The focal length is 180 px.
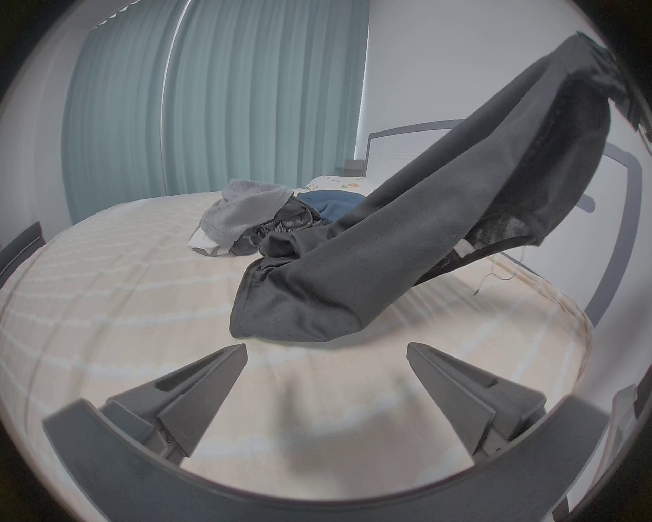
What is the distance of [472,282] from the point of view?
0.987ft

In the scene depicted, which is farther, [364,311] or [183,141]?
[183,141]

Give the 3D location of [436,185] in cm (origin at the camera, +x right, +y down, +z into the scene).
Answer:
(7.9, -5.3, 10.6)

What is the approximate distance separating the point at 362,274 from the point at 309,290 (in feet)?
0.202

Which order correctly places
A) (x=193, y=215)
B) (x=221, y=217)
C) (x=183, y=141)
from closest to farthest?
(x=221, y=217) < (x=193, y=215) < (x=183, y=141)

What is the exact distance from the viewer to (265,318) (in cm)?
18.0

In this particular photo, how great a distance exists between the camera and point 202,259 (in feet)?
0.962

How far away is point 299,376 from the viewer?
14.2 centimetres

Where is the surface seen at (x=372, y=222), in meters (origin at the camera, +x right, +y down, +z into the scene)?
(0.038, -0.030, 0.136)

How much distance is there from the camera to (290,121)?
118.9cm

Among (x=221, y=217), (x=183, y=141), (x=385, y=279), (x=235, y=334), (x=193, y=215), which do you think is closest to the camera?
(x=385, y=279)

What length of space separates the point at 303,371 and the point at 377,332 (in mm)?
95

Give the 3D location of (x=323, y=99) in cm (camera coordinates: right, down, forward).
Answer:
(-1.0, -134.7, 115.5)

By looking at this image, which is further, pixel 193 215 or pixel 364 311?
pixel 193 215

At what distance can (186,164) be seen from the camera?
111.2 centimetres

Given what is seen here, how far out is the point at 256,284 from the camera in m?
0.220

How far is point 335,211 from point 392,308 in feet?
0.955

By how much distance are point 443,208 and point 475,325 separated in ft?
0.691

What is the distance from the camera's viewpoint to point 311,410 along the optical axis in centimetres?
11.6

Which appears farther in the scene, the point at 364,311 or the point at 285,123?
the point at 285,123

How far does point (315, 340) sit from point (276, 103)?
1649 millimetres

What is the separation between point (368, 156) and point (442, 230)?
130.0 centimetres

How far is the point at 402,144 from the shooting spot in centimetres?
80.0
